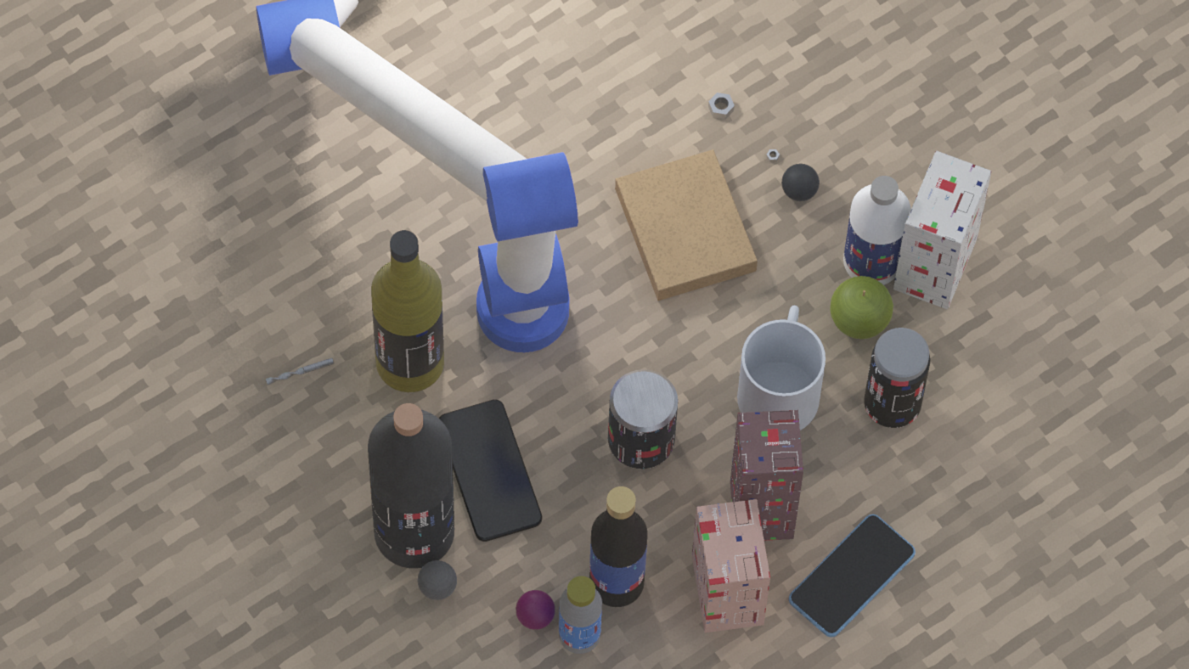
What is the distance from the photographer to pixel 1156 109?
204.24 inches

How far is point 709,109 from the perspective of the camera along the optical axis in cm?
517.8

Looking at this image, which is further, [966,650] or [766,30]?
[766,30]

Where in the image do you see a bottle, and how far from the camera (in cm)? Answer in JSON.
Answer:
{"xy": [408, 318], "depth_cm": 485.4}

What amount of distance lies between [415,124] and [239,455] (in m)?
0.43

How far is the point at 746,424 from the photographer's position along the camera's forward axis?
189.33 inches

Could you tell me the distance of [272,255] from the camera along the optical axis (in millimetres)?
5093

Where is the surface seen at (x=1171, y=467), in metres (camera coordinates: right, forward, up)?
(0.635, 5.003, -0.146)

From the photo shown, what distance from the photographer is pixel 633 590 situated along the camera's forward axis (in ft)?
16.06

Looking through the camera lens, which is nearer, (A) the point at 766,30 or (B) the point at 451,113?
(B) the point at 451,113

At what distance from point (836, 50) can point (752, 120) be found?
13.4cm

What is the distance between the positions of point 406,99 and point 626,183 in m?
0.34

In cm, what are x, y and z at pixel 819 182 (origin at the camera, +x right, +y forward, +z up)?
(25.3, 511.3, 17.0)

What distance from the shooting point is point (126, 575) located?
4930 mm

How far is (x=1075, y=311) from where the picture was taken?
5.08m

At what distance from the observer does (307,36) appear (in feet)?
16.47

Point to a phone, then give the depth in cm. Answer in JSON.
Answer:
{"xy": [852, 576], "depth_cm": 493.4}

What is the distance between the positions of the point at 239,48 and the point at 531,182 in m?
0.63
